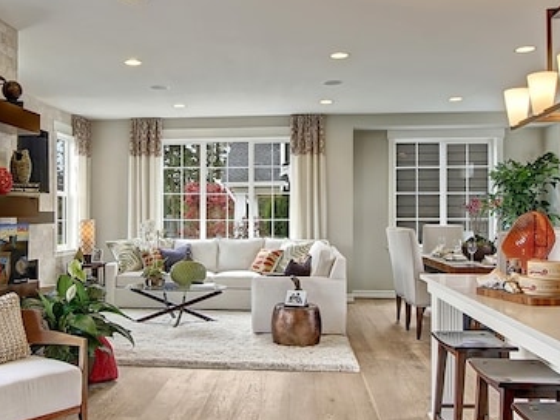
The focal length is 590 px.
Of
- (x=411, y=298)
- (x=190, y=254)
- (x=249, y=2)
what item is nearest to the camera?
(x=249, y=2)

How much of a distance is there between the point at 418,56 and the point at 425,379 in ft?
8.87

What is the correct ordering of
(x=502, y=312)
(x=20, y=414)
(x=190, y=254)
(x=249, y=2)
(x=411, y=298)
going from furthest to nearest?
(x=190, y=254) → (x=411, y=298) → (x=249, y=2) → (x=20, y=414) → (x=502, y=312)

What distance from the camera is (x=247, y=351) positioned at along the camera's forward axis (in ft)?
17.1

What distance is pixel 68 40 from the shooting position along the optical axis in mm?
4535

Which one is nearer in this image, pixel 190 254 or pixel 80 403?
pixel 80 403

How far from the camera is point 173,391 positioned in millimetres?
4129

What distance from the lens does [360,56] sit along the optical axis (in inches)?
207

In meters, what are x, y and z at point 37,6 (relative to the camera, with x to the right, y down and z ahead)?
(-1.61, -1.35, 3.74)

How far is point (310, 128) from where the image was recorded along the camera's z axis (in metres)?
8.22

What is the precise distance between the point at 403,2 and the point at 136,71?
2.80 metres

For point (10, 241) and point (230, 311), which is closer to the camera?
point (10, 241)

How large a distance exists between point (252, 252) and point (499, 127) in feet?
12.5

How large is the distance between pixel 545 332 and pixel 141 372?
11.3ft

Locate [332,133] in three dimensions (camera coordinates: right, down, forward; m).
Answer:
(0.71, -1.07, 8.32)

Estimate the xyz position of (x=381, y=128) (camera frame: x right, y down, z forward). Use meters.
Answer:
(1.40, -1.13, 8.40)

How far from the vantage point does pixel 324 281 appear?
600 centimetres

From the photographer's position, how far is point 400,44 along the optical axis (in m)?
4.88

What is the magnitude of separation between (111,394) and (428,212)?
5851 mm

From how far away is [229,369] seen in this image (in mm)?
4748

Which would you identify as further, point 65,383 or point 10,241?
point 10,241

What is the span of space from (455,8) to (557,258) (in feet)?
8.26

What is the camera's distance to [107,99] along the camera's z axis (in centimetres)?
699
